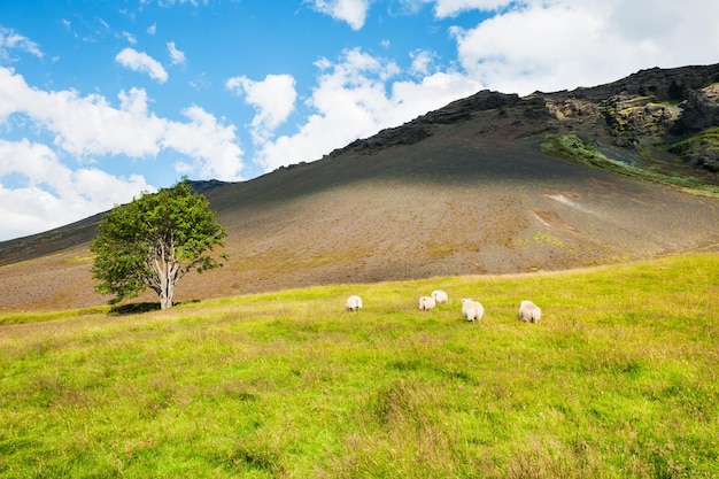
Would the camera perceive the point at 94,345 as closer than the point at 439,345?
No

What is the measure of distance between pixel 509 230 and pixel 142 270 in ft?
216

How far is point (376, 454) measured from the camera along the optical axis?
21.3 ft

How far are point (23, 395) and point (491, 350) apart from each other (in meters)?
14.6

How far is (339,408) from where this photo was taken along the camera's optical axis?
29.0ft

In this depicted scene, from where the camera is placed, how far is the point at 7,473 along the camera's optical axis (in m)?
7.12

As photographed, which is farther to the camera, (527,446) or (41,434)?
(41,434)

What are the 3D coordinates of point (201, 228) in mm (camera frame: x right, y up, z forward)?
(-17945, 1305, 40844)

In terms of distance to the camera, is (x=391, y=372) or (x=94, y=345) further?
(x=94, y=345)

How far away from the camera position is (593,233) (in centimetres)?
7350

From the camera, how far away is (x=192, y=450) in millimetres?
7586

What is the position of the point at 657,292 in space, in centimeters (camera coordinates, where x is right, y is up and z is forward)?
(1824, -323, 2200)

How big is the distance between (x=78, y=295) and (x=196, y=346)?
218ft

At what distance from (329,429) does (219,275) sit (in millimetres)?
72649

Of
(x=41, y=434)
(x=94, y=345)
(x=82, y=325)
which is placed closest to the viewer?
(x=41, y=434)

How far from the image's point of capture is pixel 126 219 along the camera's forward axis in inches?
1479

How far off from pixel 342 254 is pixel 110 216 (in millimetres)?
45387

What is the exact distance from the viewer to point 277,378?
11.0 m

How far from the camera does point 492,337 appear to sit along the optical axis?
1339 cm

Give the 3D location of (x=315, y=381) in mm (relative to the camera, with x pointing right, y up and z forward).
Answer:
(-1279, -4120, 10398)

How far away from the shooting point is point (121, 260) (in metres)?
36.3

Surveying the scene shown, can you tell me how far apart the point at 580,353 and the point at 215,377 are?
11.3 metres

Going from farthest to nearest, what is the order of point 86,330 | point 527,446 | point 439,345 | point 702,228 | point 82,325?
point 702,228
point 82,325
point 86,330
point 439,345
point 527,446
